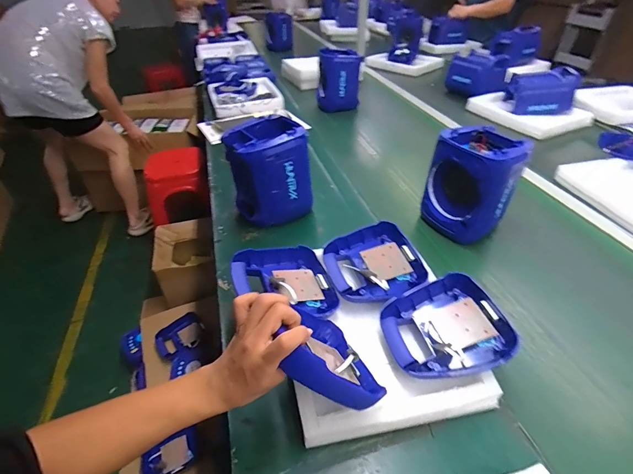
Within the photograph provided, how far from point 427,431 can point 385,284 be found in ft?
0.806

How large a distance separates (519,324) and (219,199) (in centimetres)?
77.6

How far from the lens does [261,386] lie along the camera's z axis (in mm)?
411

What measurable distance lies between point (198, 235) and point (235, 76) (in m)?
0.835

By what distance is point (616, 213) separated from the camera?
0.879 meters

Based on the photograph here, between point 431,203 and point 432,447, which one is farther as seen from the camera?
point 431,203

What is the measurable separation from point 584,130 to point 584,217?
2.134 ft

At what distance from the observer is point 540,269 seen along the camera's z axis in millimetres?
930

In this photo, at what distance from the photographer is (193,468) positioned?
0.988 meters

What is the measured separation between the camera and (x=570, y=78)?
1.359m

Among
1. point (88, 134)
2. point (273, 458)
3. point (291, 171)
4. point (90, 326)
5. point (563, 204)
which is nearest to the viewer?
point (273, 458)

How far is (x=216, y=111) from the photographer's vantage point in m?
1.407

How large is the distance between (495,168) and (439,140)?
145 millimetres

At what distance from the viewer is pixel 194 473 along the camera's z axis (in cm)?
98.2

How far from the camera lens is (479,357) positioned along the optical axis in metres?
0.523

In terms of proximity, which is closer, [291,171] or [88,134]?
[291,171]

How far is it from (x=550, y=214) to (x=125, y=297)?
1669 mm

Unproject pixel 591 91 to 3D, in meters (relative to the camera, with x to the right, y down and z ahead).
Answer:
(1.180, -0.624, 1.474)

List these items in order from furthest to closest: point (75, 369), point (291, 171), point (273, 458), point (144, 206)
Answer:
point (144, 206) > point (75, 369) > point (291, 171) > point (273, 458)

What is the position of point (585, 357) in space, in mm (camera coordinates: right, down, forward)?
(667, 300, 852)

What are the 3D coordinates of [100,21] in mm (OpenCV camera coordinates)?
(-958, -953, 1520)

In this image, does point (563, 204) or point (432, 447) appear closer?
point (432, 447)

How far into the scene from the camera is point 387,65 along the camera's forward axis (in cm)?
209.2
